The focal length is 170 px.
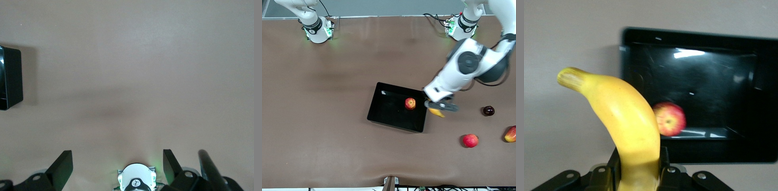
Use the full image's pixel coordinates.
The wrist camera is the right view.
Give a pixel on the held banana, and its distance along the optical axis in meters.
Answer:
(625, 131), 0.132 meters

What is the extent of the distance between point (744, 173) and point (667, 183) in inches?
17.87

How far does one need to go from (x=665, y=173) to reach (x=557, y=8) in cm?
39.3

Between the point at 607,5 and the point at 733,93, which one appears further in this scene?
the point at 733,93

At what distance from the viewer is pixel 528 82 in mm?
376

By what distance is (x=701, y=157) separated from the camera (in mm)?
361

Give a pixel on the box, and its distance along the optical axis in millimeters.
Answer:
[775, 122], 358 millimeters

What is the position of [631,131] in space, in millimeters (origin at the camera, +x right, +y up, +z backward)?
(-15, -27, -133)

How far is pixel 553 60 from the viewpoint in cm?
37.2

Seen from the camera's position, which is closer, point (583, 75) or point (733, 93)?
point (583, 75)

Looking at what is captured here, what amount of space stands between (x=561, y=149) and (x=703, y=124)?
34.1cm

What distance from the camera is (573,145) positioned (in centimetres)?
40.3

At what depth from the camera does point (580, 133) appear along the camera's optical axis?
15.78 inches

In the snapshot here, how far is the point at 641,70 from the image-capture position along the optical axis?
38.8 centimetres

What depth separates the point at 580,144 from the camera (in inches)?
15.92

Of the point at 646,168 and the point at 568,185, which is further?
the point at 646,168

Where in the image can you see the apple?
(670, 118)

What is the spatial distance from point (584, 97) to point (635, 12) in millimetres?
216

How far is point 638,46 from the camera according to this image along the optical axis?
1.248 feet

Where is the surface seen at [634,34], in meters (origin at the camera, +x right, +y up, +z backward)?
(-0.031, 0.112, -0.317)
